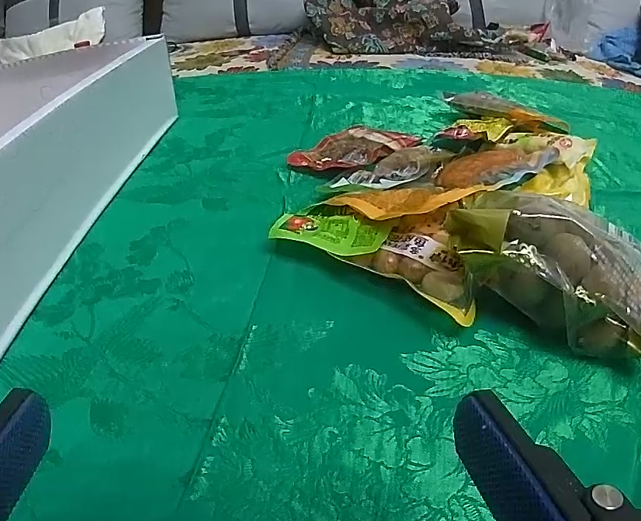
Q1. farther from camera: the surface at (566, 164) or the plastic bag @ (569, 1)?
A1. The more distant is the plastic bag @ (569, 1).

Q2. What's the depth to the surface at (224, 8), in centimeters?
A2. That's 124.8 cm.

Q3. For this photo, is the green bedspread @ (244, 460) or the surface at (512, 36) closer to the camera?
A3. Pretty sure it's the green bedspread @ (244, 460).

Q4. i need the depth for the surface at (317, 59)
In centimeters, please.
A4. Its depth is about 101.5 cm.

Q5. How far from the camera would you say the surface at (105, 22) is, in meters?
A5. 1.276 m, roughly.

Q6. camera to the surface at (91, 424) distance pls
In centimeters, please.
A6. The camera is 19.6 cm from the surface at (91, 424).

